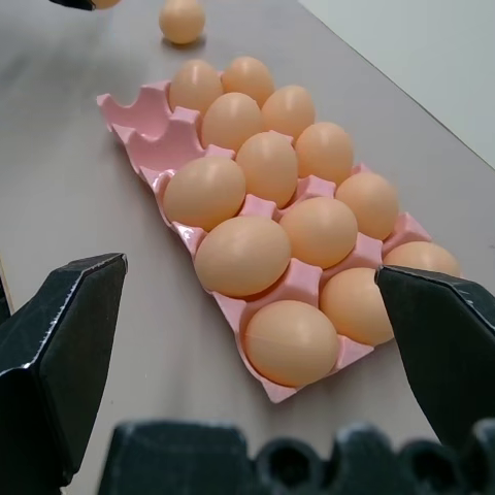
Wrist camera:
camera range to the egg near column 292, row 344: 17 centimeters
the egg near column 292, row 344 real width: 4 centimeters
